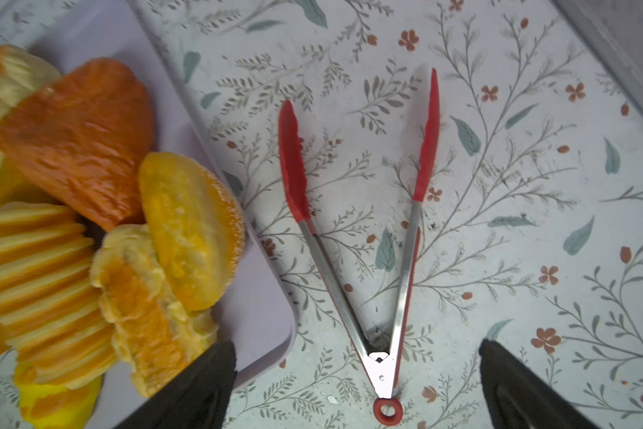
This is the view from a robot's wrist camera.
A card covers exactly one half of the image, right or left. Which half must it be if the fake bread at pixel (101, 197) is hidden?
left
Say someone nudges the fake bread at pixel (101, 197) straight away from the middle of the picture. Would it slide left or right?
left
